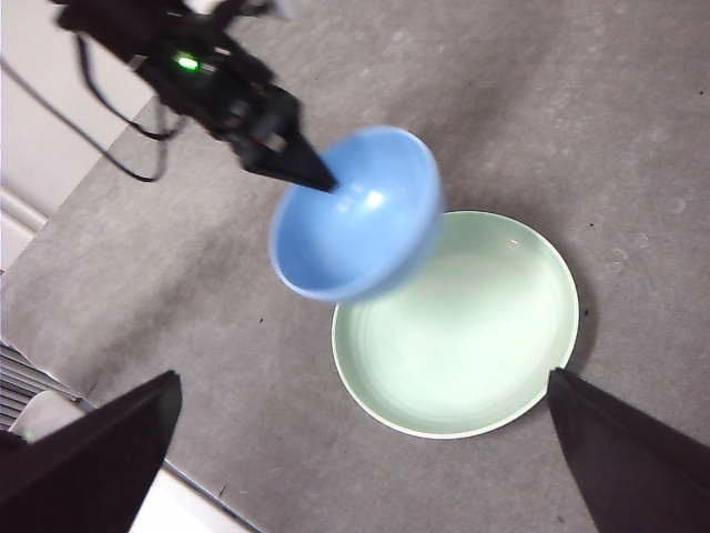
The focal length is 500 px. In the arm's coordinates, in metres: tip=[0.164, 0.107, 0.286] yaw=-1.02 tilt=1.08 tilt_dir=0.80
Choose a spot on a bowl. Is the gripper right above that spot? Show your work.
Bowl: pixel (355, 217)
Where the gripper would land: below the image
Offset right in the image: about -0.087 m
Offset up in the image: about 0.233 m
Image right, in the arm's axes = (cos(yaw), sin(yaw)) = (cos(-1.02), sin(-1.02)) = (0.523, -0.852)
Image up, in the arm's axes = (-sin(yaw), cos(yaw)) = (0.852, 0.523)
Move = offset right * image right + offset up * image up = -0.087 * (0.523, -0.852) + 0.233 * (0.852, 0.523) = (0.153, 0.196) m
Goal = tip + move = (0.164, 0.107) + (0.153, 0.196) = (0.317, 0.303) m
Length of the move = sqrt(0.153^2 + 0.196^2) = 0.249 m
Lined up (within 0.02 m)? 0.249 >= 0.02, so no
